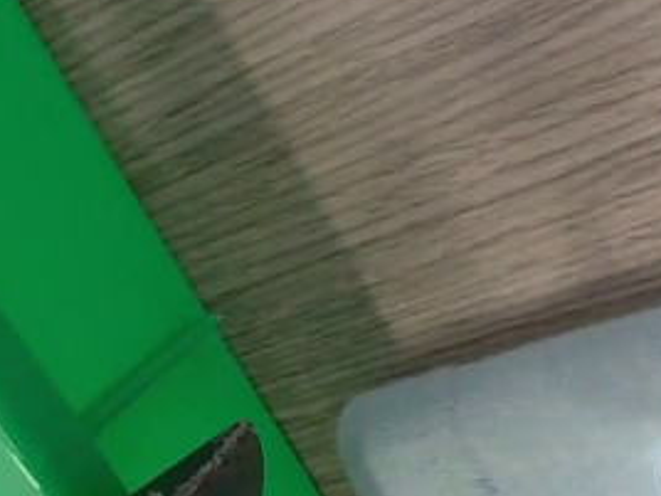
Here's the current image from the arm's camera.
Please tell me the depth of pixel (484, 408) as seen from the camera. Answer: About 171mm from the camera.
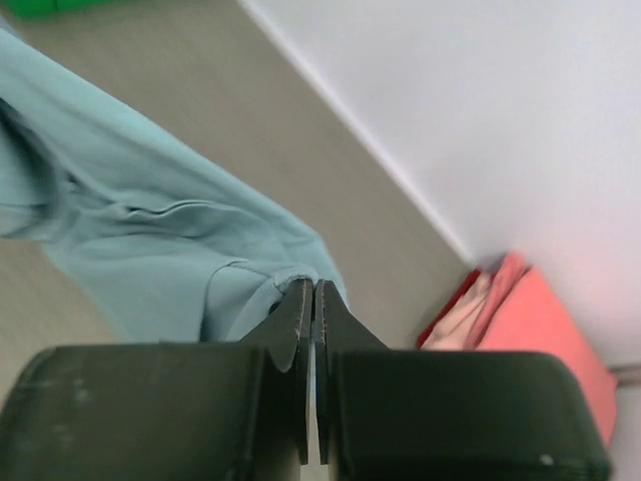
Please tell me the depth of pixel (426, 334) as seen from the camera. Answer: About 589mm from the camera.
